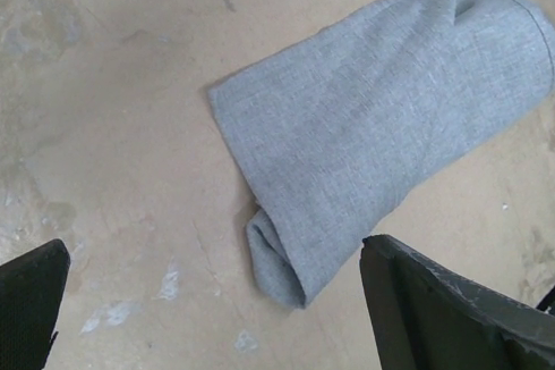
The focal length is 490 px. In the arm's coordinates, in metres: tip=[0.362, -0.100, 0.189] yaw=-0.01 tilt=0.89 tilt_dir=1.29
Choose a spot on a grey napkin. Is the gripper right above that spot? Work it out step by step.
Grey napkin: pixel (348, 115)
Going straight down, the gripper lands at: (147, 207)
Error right in the image ≈ 0.136 m
Error up in the image ≈ 0.063 m
Image right, in the arm's axes = (cos(yaw), sin(yaw)) = (cos(-0.01), sin(-0.01)) = (1.000, -0.010)
Image up, in the arm's axes = (-sin(yaw), cos(yaw)) = (0.010, 1.000)
Move = error right · image right + error up · image up = 0.136 · (1.000, -0.010) + 0.063 · (0.010, 1.000) = (0.137, 0.062) m
New position = tip + move = (0.362, -0.100) + (0.137, 0.062) = (0.499, -0.038) m
Length of the move = √(0.137² + 0.062²) = 0.150 m
Lined up (within 0.02 m)? 0.150 ≥ 0.02, so no
